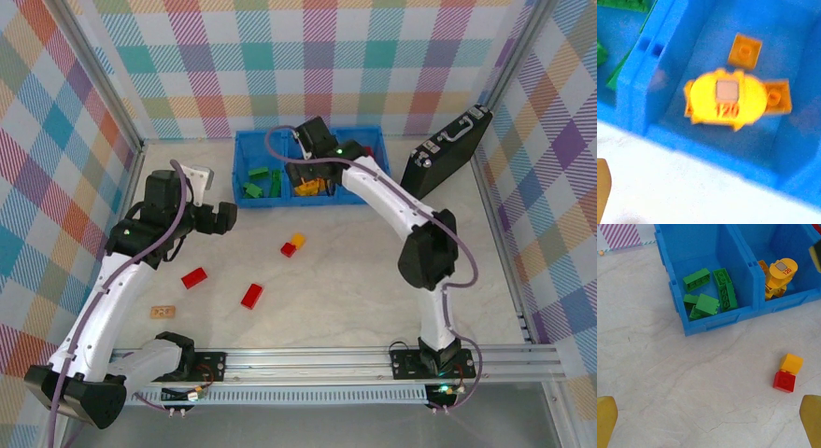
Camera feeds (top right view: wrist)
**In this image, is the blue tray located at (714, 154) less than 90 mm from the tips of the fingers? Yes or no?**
No.

